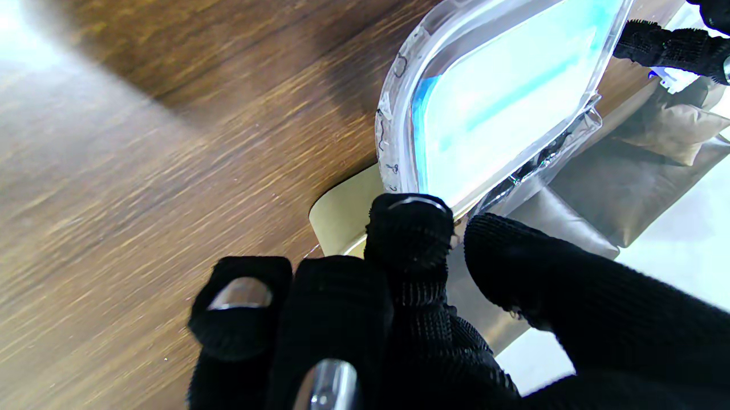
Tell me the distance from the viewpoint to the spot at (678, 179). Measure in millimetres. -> 609
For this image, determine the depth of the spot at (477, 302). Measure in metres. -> 0.544
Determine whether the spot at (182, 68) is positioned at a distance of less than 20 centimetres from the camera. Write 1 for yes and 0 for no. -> 1
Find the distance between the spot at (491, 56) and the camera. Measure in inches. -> 4.5
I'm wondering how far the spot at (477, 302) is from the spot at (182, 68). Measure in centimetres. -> 55.2
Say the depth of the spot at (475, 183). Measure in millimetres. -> 164
